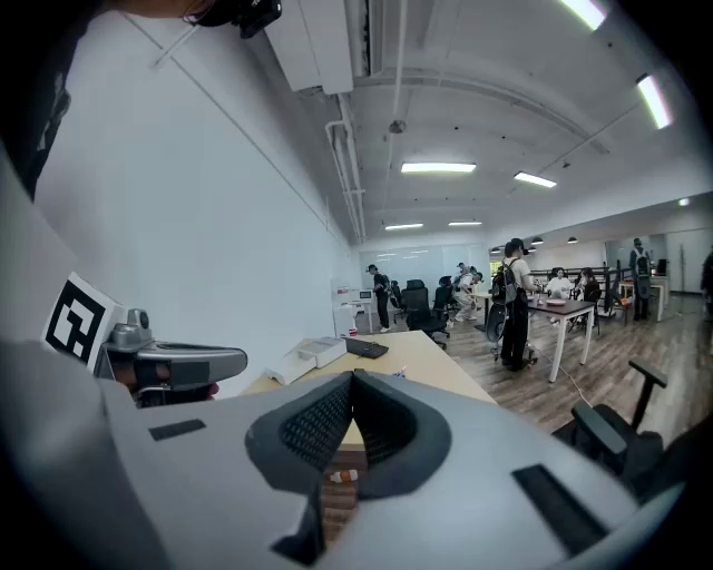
Q1. Determine whether the spot at (466, 379) is positioned farther from the camera than the spot at (338, 258). Format: JSON
A1. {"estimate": false}

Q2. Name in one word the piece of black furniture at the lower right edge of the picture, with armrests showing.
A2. Chair

Q3. The spot at (359, 144) nearer to the lens than the spot at (457, 244)? Format: JSON
A3. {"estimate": true}

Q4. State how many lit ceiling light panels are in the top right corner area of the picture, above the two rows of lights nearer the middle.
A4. There are two lit panels in the top right corner area.

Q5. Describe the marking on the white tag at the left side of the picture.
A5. black and white square fiducial pattern

Q6. I need to know if the spot at (479, 158) is closer than 3 ft to the camera. Format: JSON
A6. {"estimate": false}

Q7. Camera distance of the white box @ (309, 357) (feet)? Format: JSON
A7. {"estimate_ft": 2.8}

